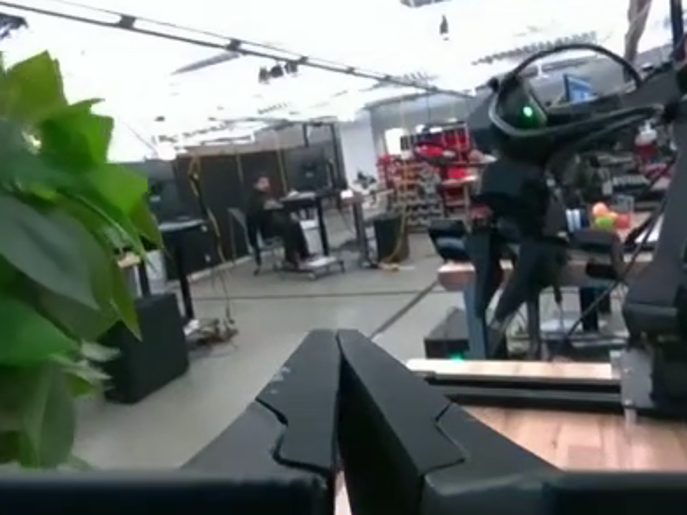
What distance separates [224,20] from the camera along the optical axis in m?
4.536

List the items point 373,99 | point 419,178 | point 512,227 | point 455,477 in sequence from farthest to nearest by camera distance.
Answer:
point 419,178 > point 373,99 > point 512,227 > point 455,477

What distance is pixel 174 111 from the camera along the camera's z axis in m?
4.936

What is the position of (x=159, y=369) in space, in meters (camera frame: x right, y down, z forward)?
(-1.178, 0.715, 3.525)

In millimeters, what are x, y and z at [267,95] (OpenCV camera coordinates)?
(-695, -1465, 5125)

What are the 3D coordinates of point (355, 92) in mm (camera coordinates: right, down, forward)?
(99, -1517, 5266)

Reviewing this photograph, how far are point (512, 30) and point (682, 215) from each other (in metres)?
4.983

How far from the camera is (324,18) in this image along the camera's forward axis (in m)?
4.905

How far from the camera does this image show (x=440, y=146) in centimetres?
559.6

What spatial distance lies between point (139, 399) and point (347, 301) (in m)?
2.128

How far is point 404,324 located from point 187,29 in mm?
2855

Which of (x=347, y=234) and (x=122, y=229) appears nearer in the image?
(x=122, y=229)

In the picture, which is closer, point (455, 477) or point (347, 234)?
point (455, 477)

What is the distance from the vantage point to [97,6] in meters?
3.846

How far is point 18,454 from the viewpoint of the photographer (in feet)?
0.462

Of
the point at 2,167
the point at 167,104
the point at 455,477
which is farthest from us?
the point at 167,104

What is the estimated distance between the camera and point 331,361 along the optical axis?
8.9 cm

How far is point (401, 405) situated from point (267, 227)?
5.387 metres

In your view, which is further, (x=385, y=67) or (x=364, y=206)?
(x=364, y=206)

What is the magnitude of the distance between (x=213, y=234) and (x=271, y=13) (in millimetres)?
1914

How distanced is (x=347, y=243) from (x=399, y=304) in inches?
48.70

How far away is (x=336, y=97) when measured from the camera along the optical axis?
528.0cm

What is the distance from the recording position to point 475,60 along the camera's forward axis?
17.139 ft
